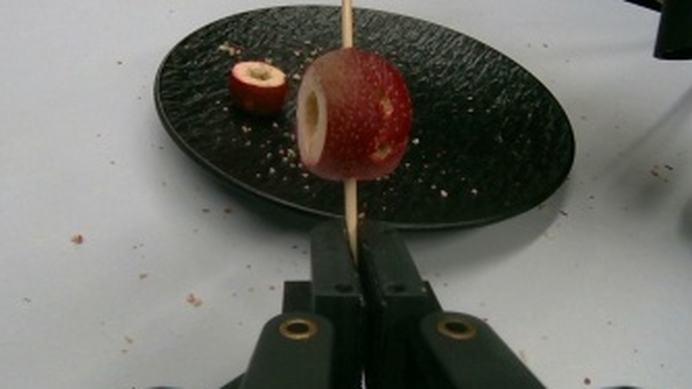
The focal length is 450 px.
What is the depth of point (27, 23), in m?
0.294
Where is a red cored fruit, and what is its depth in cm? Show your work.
Location: (355, 102)
Opposite edges: (354, 48), (354, 178)
Span in the image = 178 − 48 = 130 px
Actual span ≈ 2.4 cm
Distance from the camera = focal length × actual span / span in the image = 450 × 2.4 / 130 = 8.3 cm
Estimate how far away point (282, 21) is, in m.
0.287
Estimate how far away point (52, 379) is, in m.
0.134
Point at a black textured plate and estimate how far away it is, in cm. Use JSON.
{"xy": [485, 164], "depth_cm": 21.0}
